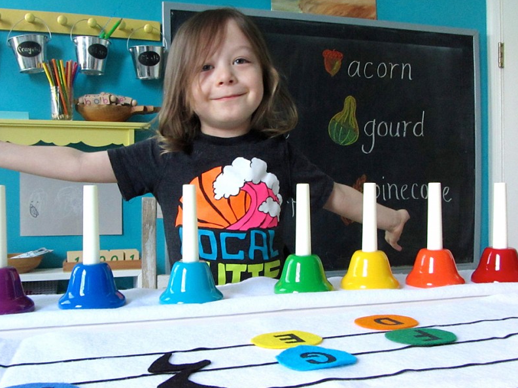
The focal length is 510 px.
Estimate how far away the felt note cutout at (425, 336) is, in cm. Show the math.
Edge pixels: (385, 337), (457, 337)
Actual size: about 5.5 cm
Size in the image = 457 - 385 = 72 px
Distance from the camera = focal length * actual size / size in the image = 510 * 5.5 / 72 = 39.0 cm
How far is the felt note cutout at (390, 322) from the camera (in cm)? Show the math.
Edge pixels: (354, 323), (418, 323)
Actual size: about 5.5 cm
Size in the image = 418 - 354 = 64 px
Distance from the camera = focal length * actual size / size in the image = 510 * 5.5 / 64 = 43.8 cm
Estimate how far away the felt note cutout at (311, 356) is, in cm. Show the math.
Edge pixels: (275, 357), (356, 357)
Actual size: about 5.4 cm
Size in the image = 356 - 275 = 81 px
Distance from the camera = focal length * actual size / size in the image = 510 * 5.4 / 81 = 34.0 cm
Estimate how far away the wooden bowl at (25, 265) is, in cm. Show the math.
Edge pixels: (7, 259), (41, 262)
Actual size: about 10.7 cm
Size in the image = sqrt((41 - 7)^2 + (262 - 259)^2) = 34 px
Distance from the camera = focal length * actual size / size in the image = 510 * 10.7 / 34 = 160.5 cm
